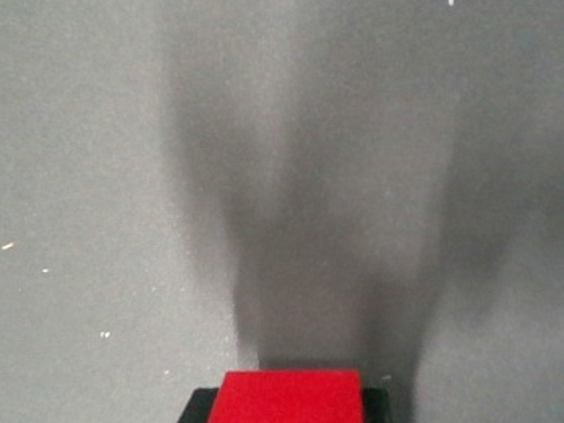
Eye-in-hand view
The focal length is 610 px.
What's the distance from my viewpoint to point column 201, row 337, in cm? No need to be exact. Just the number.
17
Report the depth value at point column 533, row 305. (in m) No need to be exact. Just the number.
0.16
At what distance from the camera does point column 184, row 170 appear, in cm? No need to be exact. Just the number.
16
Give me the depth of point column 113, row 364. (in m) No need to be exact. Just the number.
0.18
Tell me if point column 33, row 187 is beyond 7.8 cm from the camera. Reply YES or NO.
YES
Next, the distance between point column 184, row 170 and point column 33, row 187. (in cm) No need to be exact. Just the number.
4
